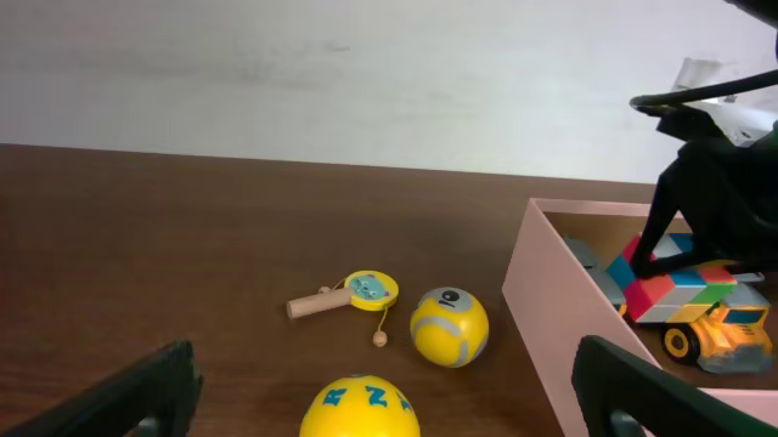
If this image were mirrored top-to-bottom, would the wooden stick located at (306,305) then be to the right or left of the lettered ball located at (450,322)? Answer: left
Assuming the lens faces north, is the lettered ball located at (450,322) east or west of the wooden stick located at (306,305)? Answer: east
